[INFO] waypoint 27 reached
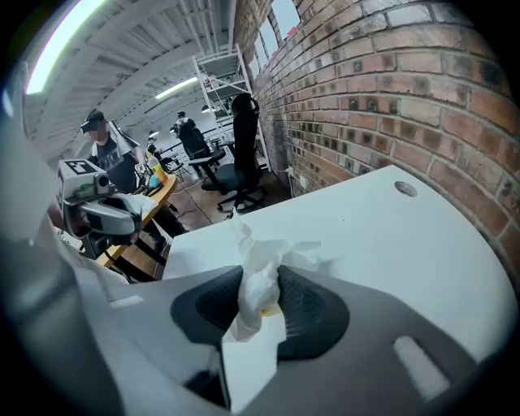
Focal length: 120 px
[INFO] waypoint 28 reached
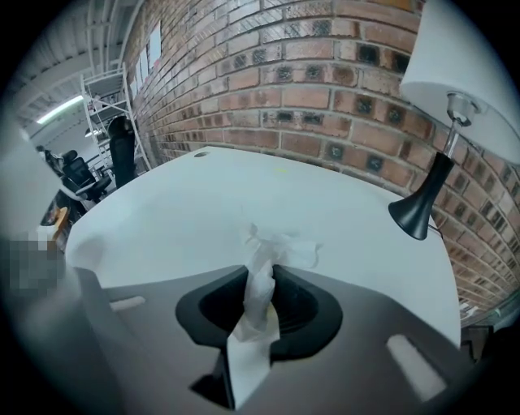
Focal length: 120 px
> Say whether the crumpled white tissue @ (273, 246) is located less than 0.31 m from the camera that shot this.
Yes.
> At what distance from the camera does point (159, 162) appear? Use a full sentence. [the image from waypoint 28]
Point (159, 162) lies at roughly 1.121 m from the camera.
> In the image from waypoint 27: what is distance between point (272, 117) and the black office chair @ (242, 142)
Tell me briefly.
Straight-line distance, point (272, 117) to the black office chair @ (242, 142): 0.552 m.
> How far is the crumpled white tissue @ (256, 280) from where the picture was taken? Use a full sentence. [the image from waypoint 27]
The distance from the camera to the crumpled white tissue @ (256, 280) is 0.096 m.
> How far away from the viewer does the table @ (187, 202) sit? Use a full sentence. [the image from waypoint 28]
The range from the camera to the table @ (187, 202) is 0.197 m.
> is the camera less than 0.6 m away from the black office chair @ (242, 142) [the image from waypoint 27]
No.
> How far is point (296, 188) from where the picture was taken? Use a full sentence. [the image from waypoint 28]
In camera coordinates, point (296, 188) has a depth of 0.222 m.
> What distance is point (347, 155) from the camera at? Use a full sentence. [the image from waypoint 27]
The camera depth at point (347, 155) is 0.424 m.
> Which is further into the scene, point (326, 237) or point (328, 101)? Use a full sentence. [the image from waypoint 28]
Of the pair point (326, 237) and point (328, 101), the one farther out is point (328, 101).
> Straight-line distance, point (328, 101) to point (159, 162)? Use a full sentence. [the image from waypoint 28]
A string stretched from point (328, 101) to point (159, 162) would measure 1.618 m.
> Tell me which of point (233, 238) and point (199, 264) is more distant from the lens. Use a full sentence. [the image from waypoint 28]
Of point (233, 238) and point (199, 264), the more remote from the camera is point (233, 238).
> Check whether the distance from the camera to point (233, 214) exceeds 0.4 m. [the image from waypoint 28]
No.
